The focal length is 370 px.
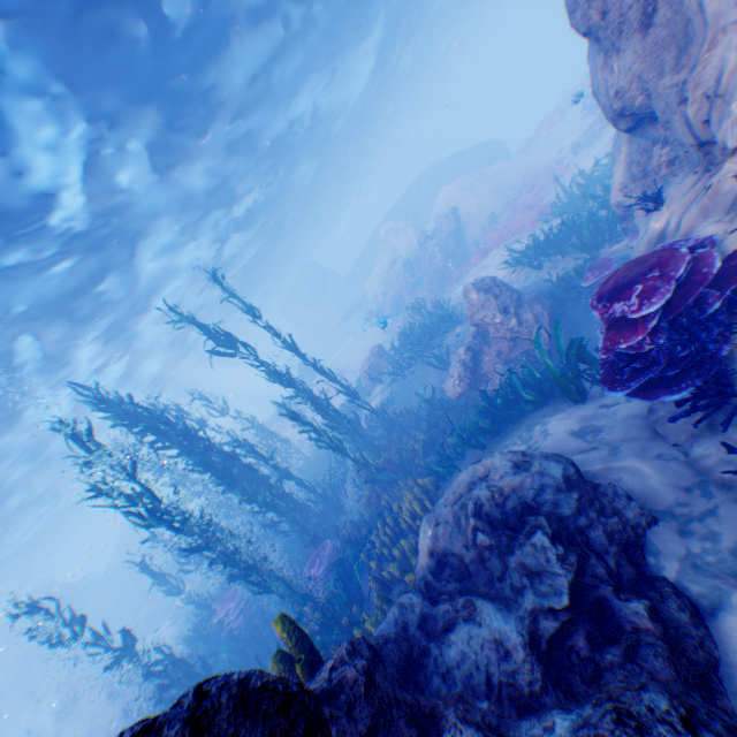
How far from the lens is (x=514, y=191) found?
22.9 metres

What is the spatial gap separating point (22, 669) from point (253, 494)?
32529mm

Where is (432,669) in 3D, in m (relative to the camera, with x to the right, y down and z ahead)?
(0.58, 2.74, 3.35)

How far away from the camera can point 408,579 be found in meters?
5.91

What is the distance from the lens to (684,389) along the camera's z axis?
11.6 ft

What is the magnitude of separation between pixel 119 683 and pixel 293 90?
3042cm

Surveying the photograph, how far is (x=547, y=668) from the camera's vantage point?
2.86 meters

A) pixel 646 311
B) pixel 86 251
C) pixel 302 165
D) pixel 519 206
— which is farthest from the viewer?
pixel 302 165

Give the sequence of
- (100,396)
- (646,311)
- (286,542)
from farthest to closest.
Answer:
(286,542)
(100,396)
(646,311)

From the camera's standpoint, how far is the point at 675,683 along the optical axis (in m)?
2.15

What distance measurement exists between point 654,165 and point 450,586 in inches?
319

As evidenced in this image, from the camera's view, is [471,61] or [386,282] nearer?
[386,282]

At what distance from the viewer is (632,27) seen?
5.29 meters

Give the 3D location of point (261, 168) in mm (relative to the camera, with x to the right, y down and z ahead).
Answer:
(-6003, -11259, 20766)

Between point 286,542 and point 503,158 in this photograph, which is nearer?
point 286,542

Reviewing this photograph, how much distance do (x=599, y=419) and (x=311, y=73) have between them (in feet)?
68.7

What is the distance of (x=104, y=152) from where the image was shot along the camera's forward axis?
10945 mm

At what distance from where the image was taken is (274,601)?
1065 cm

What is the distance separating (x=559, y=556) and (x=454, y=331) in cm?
1158

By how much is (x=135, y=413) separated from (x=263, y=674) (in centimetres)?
1075

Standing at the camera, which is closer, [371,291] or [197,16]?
[197,16]

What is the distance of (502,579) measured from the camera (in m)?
3.63

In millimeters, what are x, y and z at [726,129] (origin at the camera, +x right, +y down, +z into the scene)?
(4029, -2693, 4152)
